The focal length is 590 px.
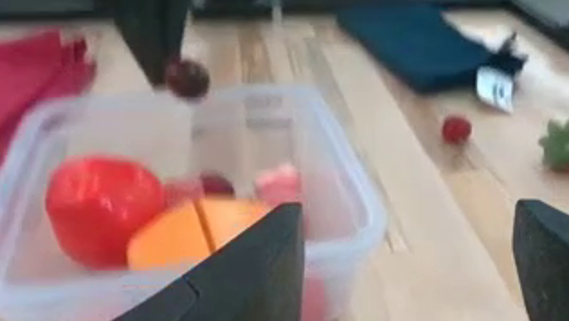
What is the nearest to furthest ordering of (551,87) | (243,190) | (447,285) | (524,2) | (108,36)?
1. (447,285)
2. (243,190)
3. (551,87)
4. (108,36)
5. (524,2)

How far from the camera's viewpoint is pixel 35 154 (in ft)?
1.06

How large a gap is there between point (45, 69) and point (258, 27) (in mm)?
241

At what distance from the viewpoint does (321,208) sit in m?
0.34

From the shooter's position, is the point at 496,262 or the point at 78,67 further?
the point at 78,67

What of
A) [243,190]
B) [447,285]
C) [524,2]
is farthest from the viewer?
[524,2]

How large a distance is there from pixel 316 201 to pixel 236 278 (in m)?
0.28

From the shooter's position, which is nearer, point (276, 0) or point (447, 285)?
point (447, 285)

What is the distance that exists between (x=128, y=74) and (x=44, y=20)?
0.653 ft

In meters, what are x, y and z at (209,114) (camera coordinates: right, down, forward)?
(-0.045, -0.029, 0.371)

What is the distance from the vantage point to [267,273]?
0.253ft

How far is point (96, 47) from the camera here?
632 mm

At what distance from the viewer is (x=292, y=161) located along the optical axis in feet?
1.34

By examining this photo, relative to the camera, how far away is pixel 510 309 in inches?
11.79

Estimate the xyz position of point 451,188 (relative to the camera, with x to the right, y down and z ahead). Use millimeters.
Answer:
(116, 19, 397)

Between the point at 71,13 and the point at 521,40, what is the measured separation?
52.4cm

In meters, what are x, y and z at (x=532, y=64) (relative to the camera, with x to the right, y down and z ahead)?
(0.260, -0.101, 0.583)

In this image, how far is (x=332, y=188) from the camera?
0.31 metres

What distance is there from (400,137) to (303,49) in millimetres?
206

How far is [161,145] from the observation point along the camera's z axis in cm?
37.8

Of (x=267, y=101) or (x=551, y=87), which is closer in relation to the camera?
(x=267, y=101)

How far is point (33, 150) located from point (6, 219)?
0.06 m

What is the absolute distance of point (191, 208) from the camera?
0.31m
